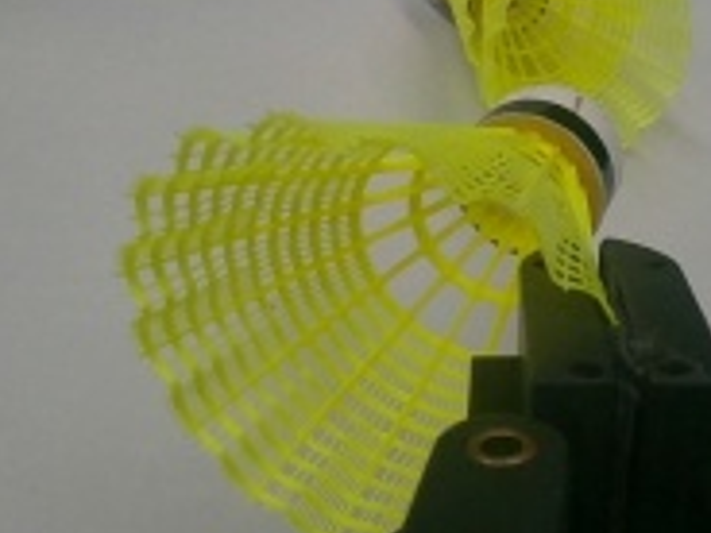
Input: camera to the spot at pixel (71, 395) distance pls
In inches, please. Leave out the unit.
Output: 7.4
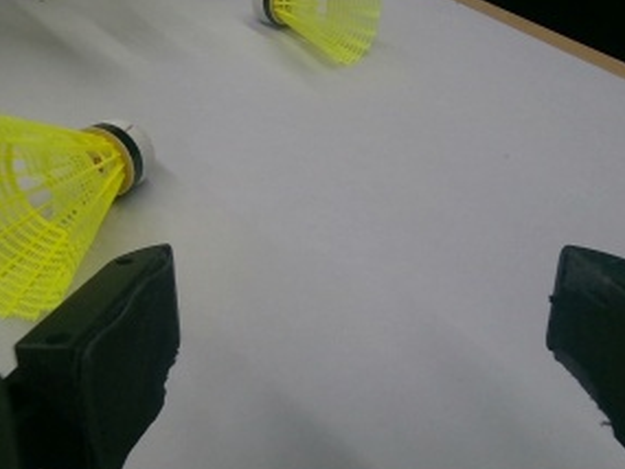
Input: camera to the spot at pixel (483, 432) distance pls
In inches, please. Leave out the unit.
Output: 5.5
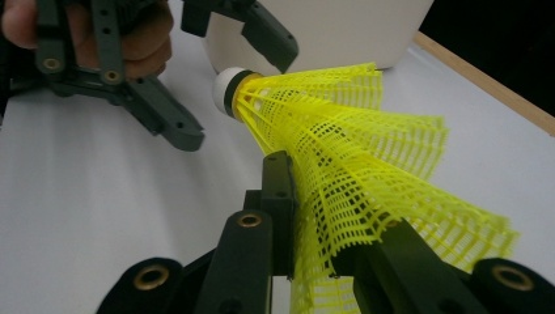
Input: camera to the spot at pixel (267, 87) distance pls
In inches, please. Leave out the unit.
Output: 5.2
